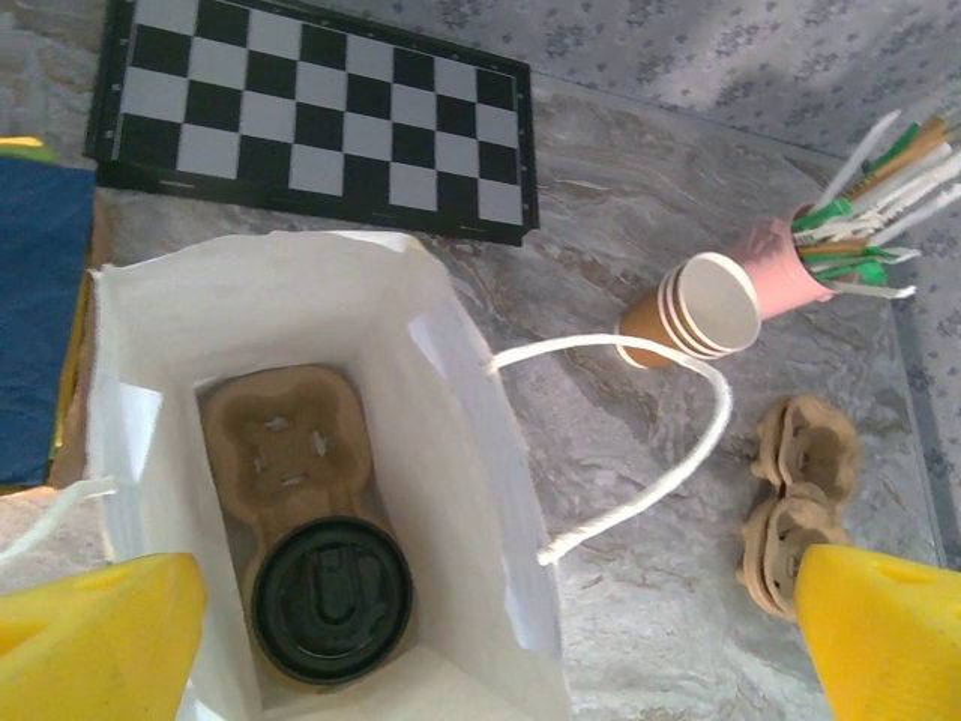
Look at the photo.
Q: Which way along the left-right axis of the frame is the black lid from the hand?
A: Left.
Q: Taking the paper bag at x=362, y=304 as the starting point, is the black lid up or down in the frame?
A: Down.
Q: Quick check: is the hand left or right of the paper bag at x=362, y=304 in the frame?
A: Right.
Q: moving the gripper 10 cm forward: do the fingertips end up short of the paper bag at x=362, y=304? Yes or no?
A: Yes.
